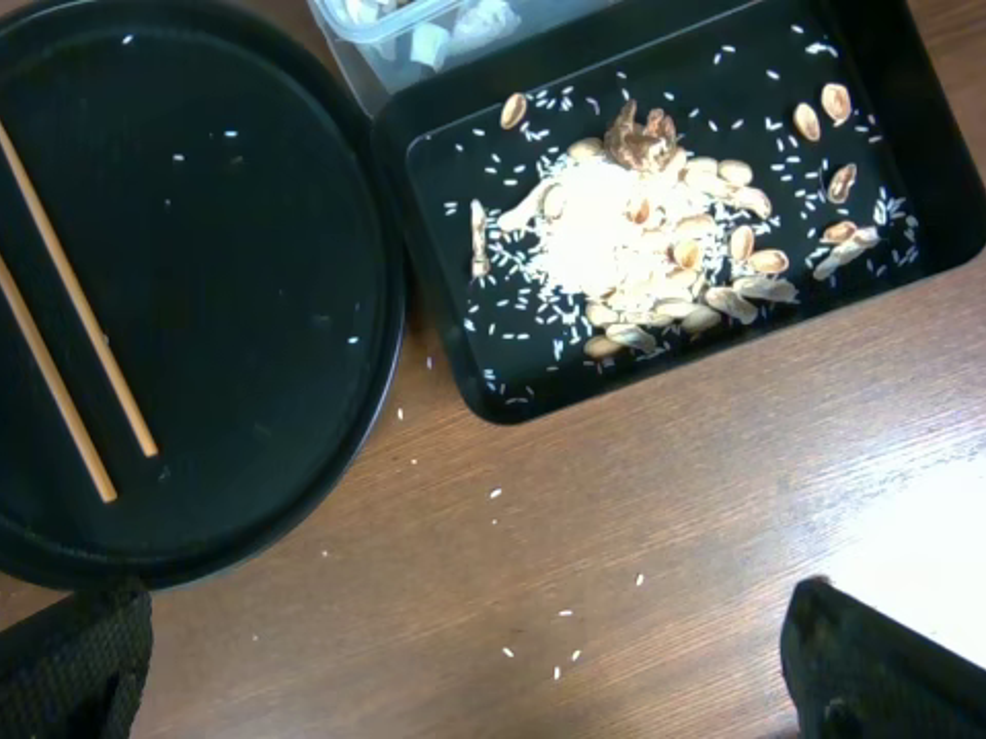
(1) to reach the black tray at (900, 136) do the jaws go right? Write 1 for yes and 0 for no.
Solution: 1
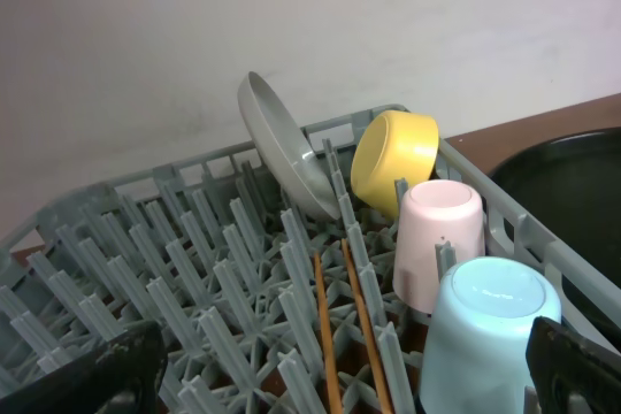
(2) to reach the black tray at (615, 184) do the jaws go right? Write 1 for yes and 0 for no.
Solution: 1
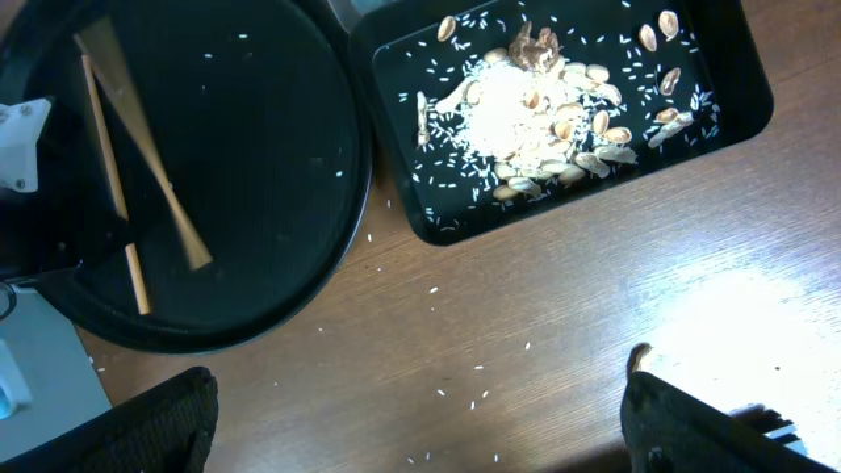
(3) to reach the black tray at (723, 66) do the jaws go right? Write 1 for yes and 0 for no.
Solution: 1
